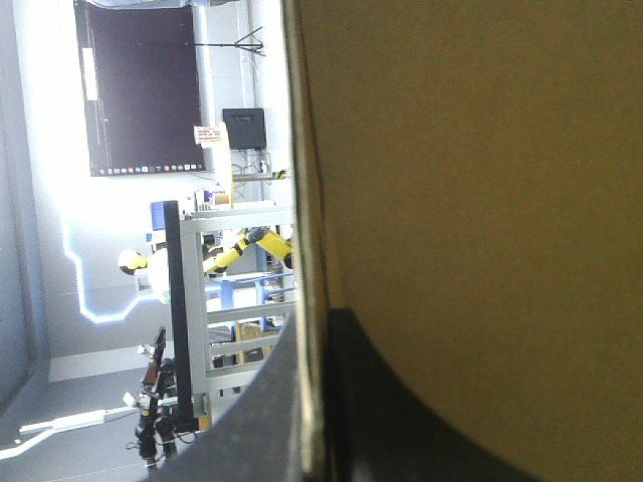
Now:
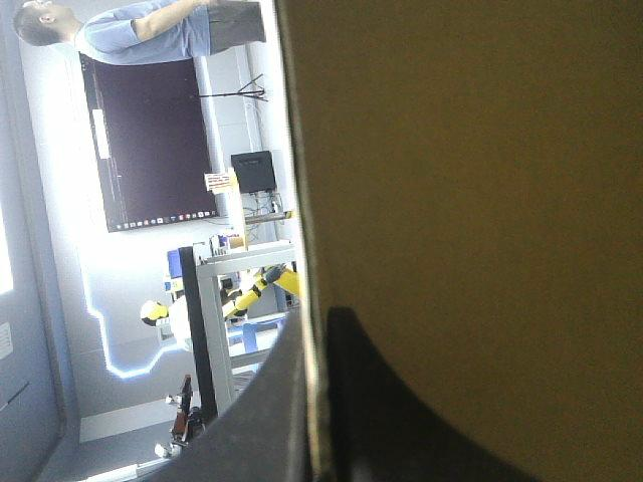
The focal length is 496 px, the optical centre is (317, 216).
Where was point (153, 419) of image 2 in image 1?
[123, 365]
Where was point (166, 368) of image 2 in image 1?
[141, 316]
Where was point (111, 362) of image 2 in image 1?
[85, 305]
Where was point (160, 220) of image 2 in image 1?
[145, 169]
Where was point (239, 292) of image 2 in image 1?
[220, 249]
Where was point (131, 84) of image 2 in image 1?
[124, 24]
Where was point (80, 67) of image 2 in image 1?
[72, 2]
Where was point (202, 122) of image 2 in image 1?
[195, 71]
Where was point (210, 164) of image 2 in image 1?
[200, 115]
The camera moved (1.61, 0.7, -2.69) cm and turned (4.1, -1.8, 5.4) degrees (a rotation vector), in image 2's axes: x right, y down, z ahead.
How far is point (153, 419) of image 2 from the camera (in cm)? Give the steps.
Match in image 1: (123, 365)
Lens distortion: small
With the camera's turn undone = (123, 365) rotated by (-4.1, 1.8, -5.4) degrees = (153, 420)
Disparity in y = 420 - 419 = 1 px, too small to triangulate
Depth ≈ 536.4 cm
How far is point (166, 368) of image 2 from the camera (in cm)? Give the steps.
Match in image 1: (141, 316)
Lens distortion: small
With the camera's turn undone = (141, 316) rotated by (-4.1, 1.8, -5.4) degrees = (167, 368)
Disparity in x = 167 - 166 = 1 px, too small to triangulate
Depth ≈ 559.1 cm
